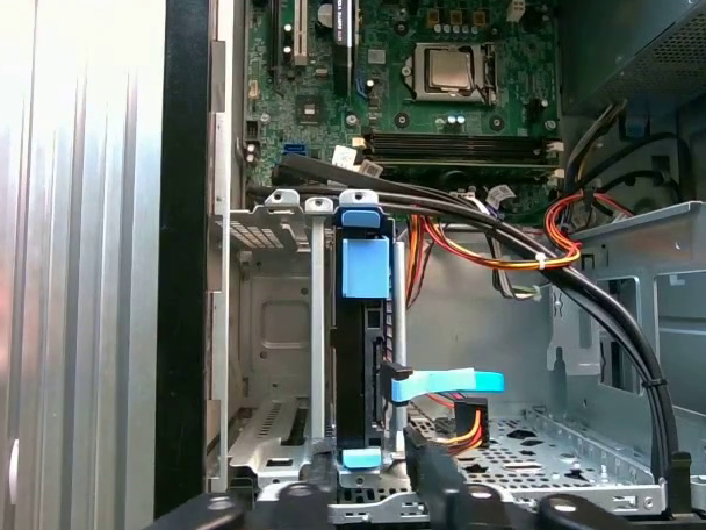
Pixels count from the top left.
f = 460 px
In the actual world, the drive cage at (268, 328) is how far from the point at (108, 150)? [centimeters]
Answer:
Roughly 18.9 centimeters.
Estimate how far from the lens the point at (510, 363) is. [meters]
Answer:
0.361 meters from the camera.
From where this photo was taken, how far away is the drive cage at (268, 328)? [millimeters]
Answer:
Around 351 millimeters.
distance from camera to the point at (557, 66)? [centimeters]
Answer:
Roughly 36.9 centimeters from the viewpoint.
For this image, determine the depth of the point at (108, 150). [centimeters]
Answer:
That's 36.1 centimeters.
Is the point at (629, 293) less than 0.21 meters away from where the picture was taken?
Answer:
Nope
